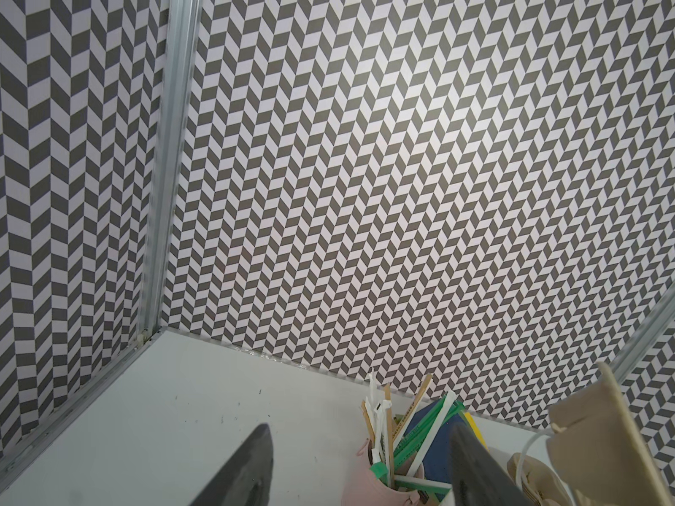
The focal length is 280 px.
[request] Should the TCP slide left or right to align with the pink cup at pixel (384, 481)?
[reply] right
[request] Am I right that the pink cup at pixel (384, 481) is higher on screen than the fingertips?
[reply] no
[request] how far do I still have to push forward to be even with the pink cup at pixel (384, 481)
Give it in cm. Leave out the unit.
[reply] 17
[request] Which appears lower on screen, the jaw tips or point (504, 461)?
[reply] point (504, 461)
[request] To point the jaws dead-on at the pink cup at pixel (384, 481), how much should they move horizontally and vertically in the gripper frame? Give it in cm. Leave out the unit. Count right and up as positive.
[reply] [5, -34]
